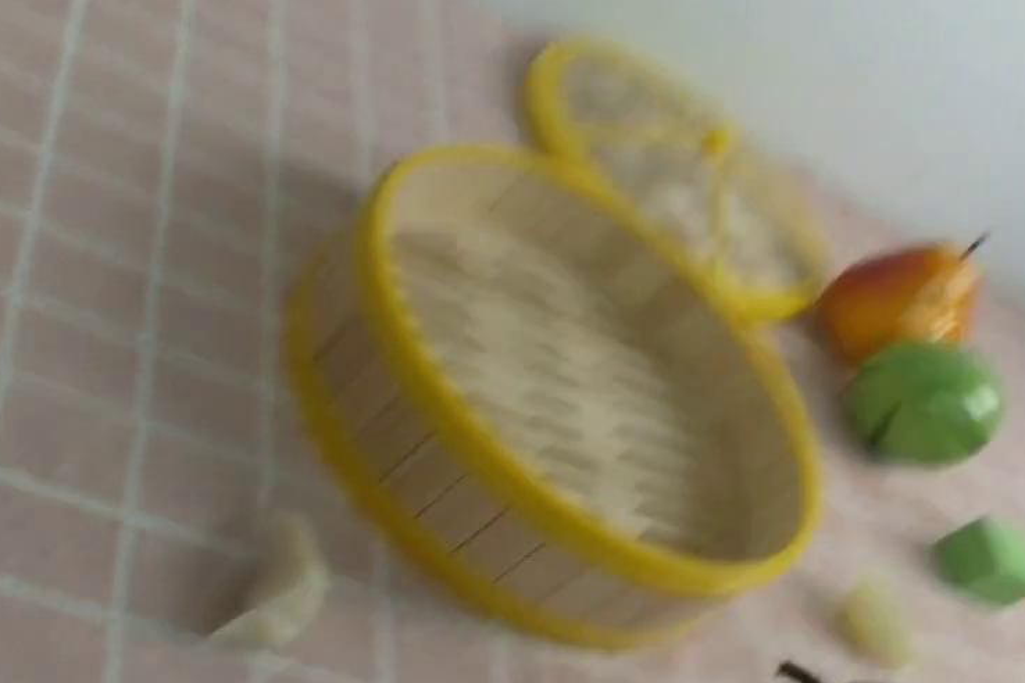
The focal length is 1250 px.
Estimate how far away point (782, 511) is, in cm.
53.2
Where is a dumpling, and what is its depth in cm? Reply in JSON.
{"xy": [279, 594], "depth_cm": 44.1}
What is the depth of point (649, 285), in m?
0.594
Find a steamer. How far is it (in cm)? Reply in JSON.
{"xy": [409, 467], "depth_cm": 44.3}
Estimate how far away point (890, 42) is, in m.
0.811
